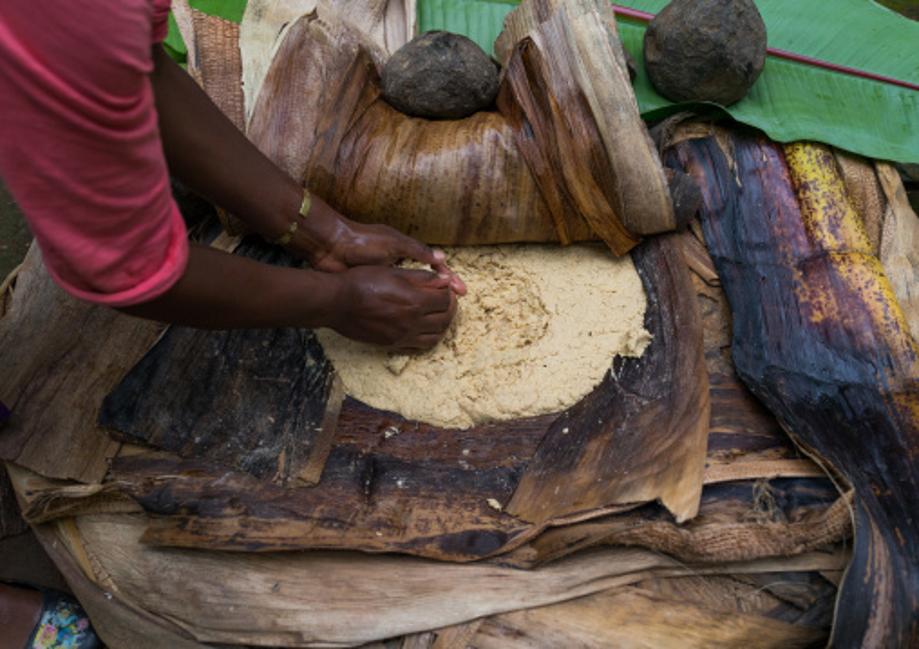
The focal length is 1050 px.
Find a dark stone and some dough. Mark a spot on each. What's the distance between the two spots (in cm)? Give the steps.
Dark stone: at (440, 76), depth ≈ 129.7 cm
Dough: at (509, 338), depth ≈ 127.0 cm
Gap in the image plane ≈ 33.5 cm
Depth gap = 129.7 - 127.0 = 2.7 cm
Straight-line distance = √(gap in the image plane² + depth gap²) = √(33.5² + 2.7²) = 33.6 cm
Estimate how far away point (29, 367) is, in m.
1.27
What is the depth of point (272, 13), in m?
1.38
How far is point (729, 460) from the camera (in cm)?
115.9
